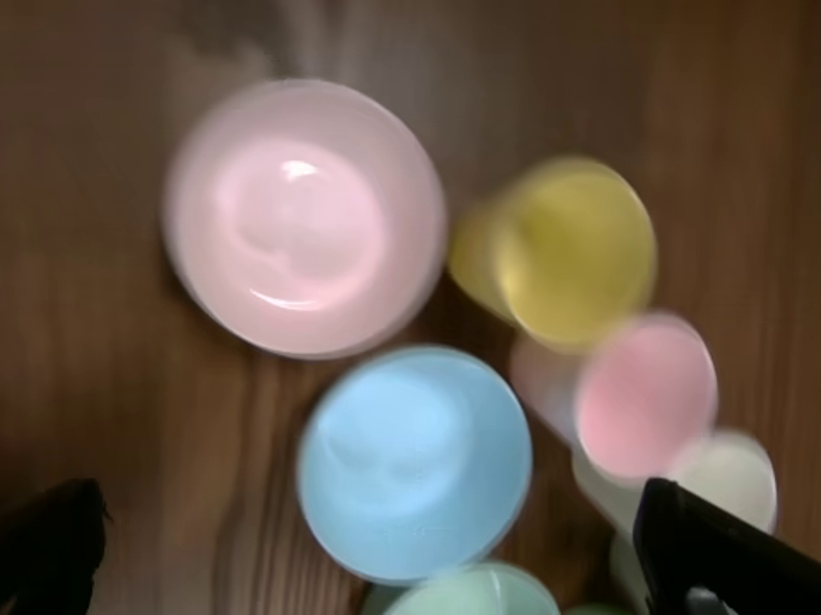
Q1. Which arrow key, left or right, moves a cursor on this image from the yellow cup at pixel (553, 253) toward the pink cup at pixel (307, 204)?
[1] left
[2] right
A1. 1

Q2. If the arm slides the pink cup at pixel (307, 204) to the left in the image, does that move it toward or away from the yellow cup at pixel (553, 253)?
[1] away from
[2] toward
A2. 1

